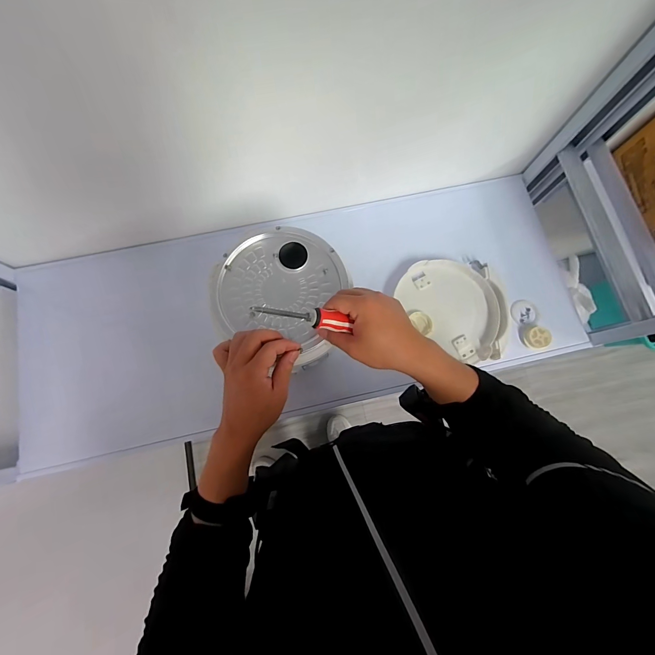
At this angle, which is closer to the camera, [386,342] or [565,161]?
[386,342]

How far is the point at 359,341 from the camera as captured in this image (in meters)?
0.369

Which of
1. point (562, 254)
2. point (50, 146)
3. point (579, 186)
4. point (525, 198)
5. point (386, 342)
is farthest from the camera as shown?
point (562, 254)

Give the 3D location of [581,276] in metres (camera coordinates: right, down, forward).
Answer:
(1.043, -0.209, 1.311)

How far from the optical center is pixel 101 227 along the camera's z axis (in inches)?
26.89

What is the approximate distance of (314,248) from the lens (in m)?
0.461

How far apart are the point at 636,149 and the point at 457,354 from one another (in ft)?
1.990

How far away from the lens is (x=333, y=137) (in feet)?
2.315

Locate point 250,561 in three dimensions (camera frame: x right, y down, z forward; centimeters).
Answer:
(-9.7, 29.4, 40.2)

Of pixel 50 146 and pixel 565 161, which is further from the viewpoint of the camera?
pixel 565 161

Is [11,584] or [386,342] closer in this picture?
[386,342]

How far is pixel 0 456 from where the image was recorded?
584mm

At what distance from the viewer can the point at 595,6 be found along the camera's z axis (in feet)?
1.364

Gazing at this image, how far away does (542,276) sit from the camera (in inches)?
27.14

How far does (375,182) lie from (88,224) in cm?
62.8

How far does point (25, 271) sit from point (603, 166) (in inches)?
46.25

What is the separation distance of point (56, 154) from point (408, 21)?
0.655 metres

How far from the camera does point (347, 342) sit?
0.381 metres

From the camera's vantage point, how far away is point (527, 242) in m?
0.709

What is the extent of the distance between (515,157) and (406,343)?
546 millimetres

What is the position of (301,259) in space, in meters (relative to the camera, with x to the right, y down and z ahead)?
(-0.037, -0.098, 0.459)

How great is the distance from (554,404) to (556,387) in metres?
0.105

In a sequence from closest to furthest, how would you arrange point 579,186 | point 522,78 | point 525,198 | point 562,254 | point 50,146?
point 522,78 < point 50,146 < point 579,186 < point 525,198 < point 562,254
